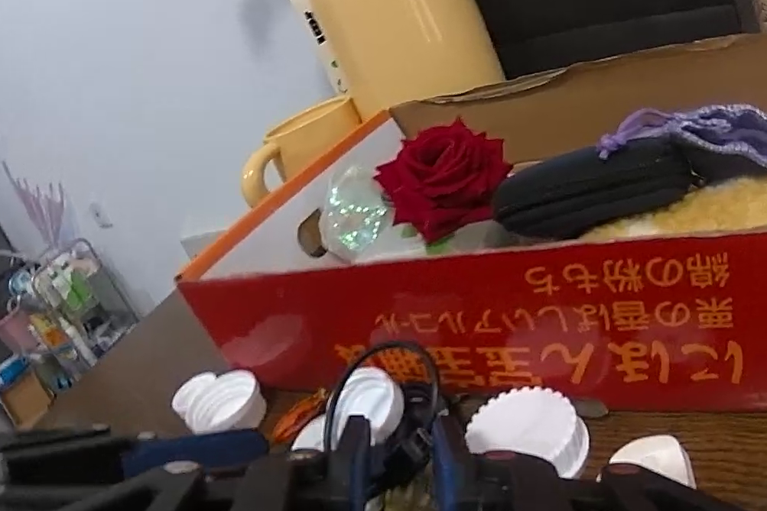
To get to the dark pouch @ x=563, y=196, must the red rose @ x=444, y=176 move right or left in the picture? -> right
Is the red rose narrow enough to fit between fingers with a 0.9 inches opening? -> Nope.
